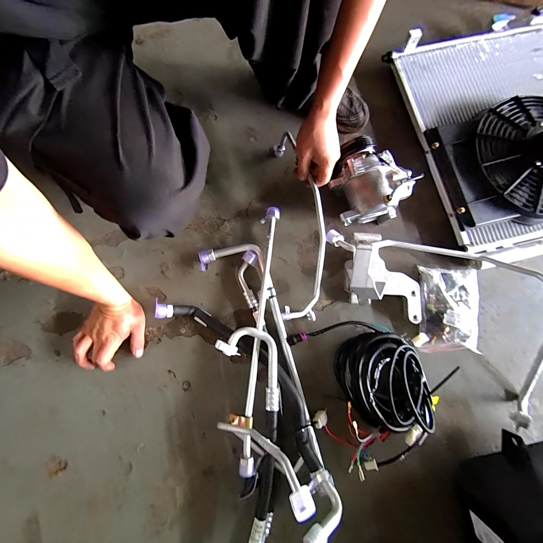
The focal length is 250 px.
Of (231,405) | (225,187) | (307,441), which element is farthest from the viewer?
(225,187)

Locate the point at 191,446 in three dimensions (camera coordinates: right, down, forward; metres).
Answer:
(-0.150, 0.330, 0.475)

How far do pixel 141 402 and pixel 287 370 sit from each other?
0.949 feet

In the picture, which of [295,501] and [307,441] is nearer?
[295,501]

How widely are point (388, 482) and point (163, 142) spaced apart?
0.69 metres

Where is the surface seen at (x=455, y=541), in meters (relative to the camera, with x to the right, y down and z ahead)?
(0.318, 0.466, 0.435)

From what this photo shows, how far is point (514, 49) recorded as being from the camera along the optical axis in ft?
2.10

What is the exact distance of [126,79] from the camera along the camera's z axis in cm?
31.8

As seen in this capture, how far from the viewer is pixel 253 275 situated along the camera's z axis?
1.770ft

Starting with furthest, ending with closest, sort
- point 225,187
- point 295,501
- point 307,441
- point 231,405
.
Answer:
point 225,187
point 231,405
point 307,441
point 295,501

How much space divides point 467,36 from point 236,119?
0.65 meters

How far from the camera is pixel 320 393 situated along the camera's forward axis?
498mm

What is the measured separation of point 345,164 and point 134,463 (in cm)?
71.5

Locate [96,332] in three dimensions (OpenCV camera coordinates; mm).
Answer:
(-328, 115, 473)

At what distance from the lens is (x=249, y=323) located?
53.3cm

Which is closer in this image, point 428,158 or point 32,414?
point 32,414

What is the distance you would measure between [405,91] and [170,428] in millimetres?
914

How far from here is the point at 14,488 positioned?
44.3 cm

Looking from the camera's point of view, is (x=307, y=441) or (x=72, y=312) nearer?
(x=307, y=441)

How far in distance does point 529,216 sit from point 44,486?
3.611 feet

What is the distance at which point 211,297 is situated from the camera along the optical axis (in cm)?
53.7

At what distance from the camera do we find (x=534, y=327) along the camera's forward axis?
54.5cm

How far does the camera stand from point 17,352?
0.50 metres
